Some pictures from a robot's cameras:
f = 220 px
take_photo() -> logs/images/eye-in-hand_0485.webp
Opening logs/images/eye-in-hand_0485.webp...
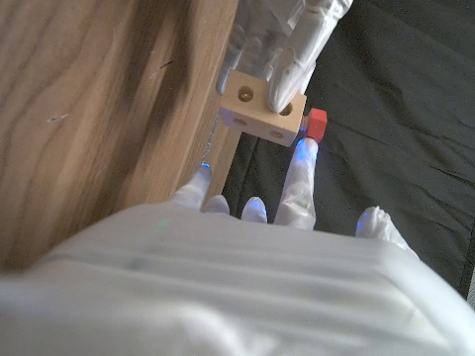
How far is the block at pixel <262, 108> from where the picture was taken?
About 0.159 m from the camera.
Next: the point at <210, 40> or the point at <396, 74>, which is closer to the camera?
The point at <210, 40>, I think.
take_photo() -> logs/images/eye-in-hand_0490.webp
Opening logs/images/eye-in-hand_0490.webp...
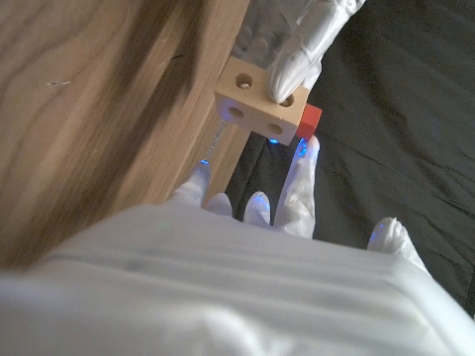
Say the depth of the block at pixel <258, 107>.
It's about 0.158 m away.
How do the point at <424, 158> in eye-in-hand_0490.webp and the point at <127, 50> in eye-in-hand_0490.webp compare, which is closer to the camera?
The point at <127, 50> in eye-in-hand_0490.webp is closest.
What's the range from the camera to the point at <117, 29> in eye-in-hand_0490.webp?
Estimated at 0.167 m.
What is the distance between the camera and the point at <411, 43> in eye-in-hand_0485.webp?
Estimated at 0.663 m.
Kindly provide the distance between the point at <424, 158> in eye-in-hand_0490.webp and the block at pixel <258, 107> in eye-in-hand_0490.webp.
Looks like 0.751 m.
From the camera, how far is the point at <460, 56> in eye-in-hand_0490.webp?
I'd estimate 0.678 m.
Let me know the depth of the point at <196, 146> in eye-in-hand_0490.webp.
Estimated at 0.356 m.
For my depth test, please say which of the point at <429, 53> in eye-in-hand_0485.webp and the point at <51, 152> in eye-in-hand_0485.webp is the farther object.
The point at <429, 53> in eye-in-hand_0485.webp is farther.
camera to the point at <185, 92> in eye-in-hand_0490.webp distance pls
0.273 m from the camera.
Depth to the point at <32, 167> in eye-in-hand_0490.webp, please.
I'd say 0.152 m.
